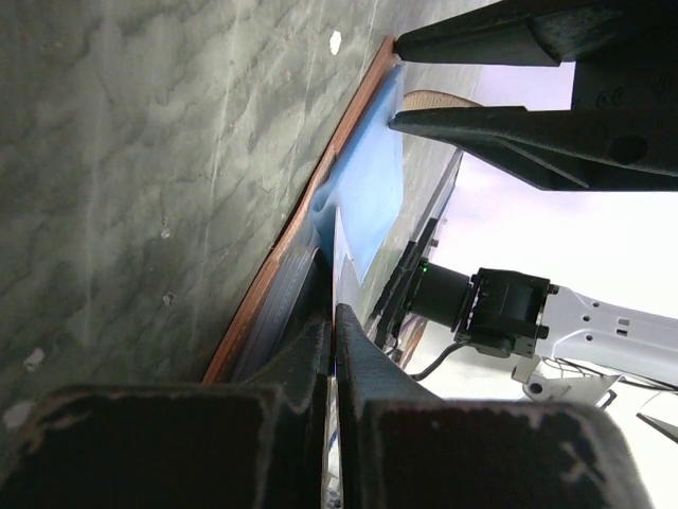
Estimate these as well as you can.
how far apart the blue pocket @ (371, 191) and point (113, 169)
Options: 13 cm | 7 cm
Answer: 13 cm
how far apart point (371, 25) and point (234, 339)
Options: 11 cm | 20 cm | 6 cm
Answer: 11 cm
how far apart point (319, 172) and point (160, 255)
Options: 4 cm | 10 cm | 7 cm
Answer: 7 cm
